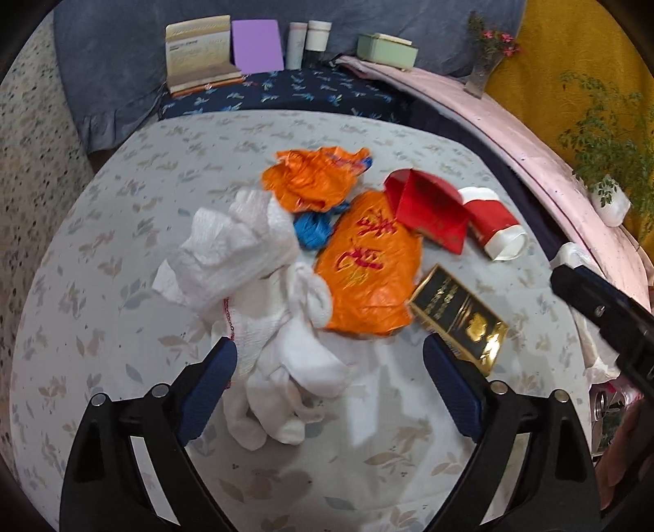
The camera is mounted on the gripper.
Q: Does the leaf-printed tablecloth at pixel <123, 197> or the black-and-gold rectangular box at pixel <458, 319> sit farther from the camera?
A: The leaf-printed tablecloth.
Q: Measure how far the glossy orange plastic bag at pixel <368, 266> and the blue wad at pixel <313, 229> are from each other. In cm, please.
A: ~5.1 cm.
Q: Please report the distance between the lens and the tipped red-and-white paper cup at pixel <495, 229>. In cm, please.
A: ~21.0 cm.
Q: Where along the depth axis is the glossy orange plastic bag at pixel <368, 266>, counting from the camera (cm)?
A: ~17.5 cm.
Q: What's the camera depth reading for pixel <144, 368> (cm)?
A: ~12.8 cm.
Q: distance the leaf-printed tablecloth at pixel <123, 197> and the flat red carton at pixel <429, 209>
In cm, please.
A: ~33.2 cm.
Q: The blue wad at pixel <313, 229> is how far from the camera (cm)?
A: ~19.1 cm.
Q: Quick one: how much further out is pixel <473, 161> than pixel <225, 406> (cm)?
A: ~25.5 cm.
